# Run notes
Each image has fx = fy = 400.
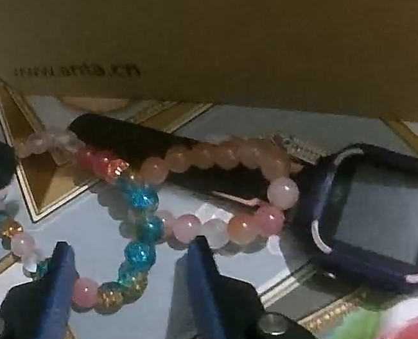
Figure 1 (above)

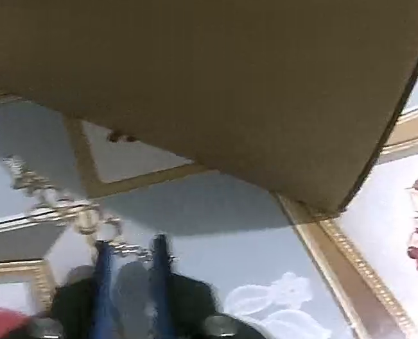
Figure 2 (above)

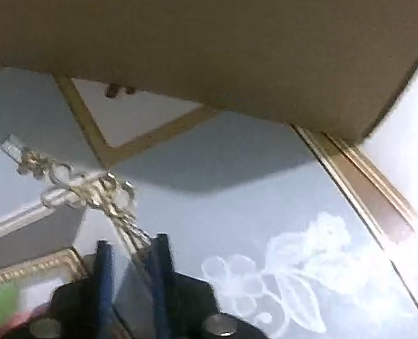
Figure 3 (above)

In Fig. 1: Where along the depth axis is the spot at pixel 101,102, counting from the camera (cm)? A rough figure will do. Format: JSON {"result_cm": 18}
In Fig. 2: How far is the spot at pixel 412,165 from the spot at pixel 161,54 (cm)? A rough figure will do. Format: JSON {"result_cm": 13}
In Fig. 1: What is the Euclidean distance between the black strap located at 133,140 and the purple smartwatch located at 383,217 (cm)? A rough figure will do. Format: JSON {"result_cm": 10}
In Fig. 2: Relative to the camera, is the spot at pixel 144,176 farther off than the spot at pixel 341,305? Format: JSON {"result": true}
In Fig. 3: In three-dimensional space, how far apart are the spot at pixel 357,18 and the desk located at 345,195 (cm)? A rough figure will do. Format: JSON {"result_cm": 7}
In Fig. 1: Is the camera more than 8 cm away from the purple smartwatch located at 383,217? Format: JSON {"result": true}
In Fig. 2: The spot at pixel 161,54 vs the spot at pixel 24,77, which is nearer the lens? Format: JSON {"result": "spot at pixel 161,54"}
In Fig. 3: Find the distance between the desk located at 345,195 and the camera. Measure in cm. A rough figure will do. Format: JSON {"result_cm": 14}
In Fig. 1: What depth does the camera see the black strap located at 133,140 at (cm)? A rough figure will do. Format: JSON {"result_cm": 16}
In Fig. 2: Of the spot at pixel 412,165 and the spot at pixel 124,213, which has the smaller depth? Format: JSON {"result": "spot at pixel 124,213"}
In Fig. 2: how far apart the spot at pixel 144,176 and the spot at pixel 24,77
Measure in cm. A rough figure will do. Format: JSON {"result_cm": 8}
